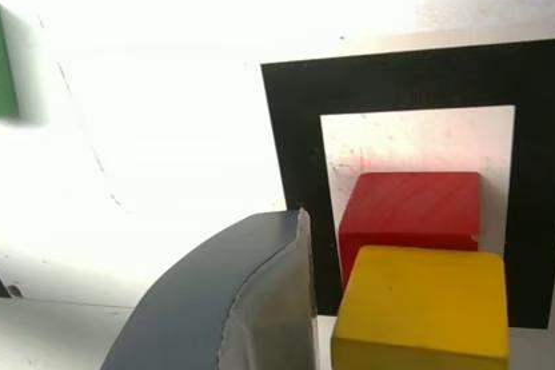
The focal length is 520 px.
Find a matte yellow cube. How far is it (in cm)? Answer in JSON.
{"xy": [420, 333], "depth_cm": 12.2}
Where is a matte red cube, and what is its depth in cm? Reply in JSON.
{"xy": [396, 209], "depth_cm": 16.1}
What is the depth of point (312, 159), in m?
0.19
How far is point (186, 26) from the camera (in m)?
0.17
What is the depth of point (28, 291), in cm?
27.6
